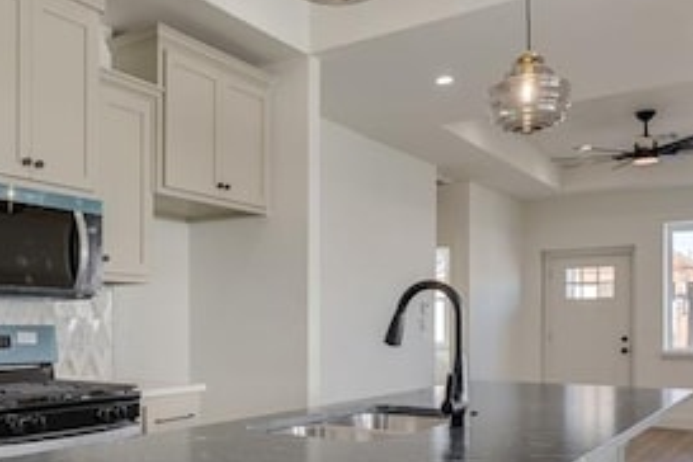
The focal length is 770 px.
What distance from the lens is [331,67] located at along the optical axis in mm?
4623

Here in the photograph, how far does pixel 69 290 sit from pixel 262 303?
136 centimetres

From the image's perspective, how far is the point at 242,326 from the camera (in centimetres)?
422

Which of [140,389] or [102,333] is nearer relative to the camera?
[140,389]

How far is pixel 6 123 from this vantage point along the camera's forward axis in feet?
9.18

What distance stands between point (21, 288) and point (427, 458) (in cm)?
194

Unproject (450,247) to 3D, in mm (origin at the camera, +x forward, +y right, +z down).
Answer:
(8183, 1012, 210)

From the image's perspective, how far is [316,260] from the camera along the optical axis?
4.21 m

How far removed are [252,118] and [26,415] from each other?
89.2 inches

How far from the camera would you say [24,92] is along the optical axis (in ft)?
9.45

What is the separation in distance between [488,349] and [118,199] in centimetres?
580

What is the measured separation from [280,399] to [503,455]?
2680 millimetres

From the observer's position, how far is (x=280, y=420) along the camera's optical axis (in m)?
2.11

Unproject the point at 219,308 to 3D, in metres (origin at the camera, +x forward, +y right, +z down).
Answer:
(4.29, -0.74, 0.45)

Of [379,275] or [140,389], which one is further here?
[379,275]

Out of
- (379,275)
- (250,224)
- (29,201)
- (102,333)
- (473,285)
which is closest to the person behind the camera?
(29,201)

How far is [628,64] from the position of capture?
4.75 meters

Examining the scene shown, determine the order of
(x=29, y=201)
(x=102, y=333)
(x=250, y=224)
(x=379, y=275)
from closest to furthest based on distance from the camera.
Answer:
(x=29, y=201) < (x=102, y=333) < (x=250, y=224) < (x=379, y=275)

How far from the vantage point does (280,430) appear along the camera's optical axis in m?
2.02

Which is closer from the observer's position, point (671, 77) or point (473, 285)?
point (671, 77)

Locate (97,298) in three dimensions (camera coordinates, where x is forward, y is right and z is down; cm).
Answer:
(360, -122, 33)

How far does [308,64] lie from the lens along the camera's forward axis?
4.42 m

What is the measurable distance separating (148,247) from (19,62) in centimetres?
105
